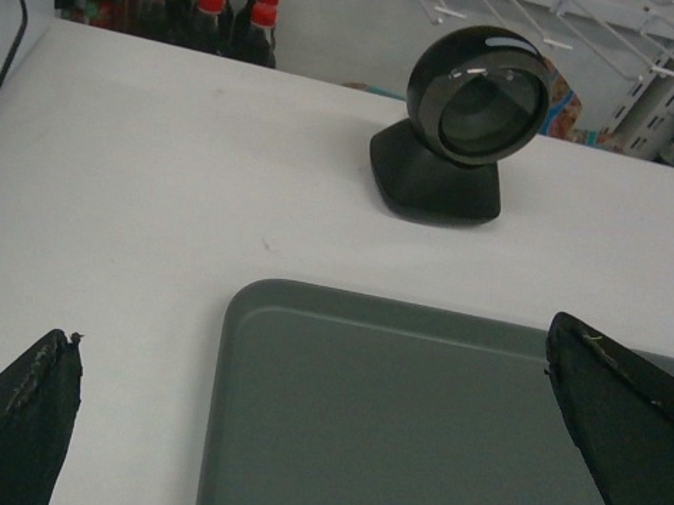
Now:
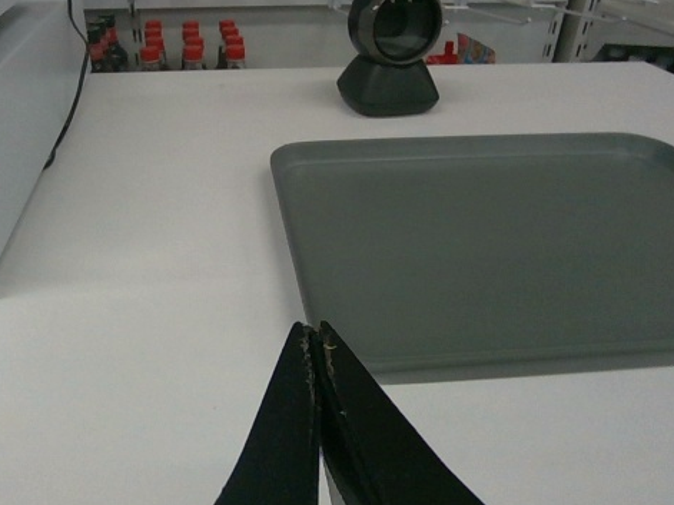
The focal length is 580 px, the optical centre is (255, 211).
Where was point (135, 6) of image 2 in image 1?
out of view
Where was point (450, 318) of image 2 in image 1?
out of view
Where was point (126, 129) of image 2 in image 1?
[58, 150]
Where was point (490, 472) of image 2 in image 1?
out of view
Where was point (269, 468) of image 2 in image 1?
on the gripper
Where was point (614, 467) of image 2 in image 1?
out of view
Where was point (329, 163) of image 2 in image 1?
[314, 318]
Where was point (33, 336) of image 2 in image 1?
out of view
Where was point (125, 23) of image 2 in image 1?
out of view
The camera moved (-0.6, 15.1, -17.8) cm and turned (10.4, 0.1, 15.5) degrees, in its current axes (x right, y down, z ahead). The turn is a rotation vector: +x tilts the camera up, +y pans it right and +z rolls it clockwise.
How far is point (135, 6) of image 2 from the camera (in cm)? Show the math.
In image 1: out of view, so can't triangulate
Depth ~ 115.6 cm
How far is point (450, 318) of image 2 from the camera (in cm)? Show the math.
In image 1: out of view, so can't triangulate
Depth ~ 33.2 cm
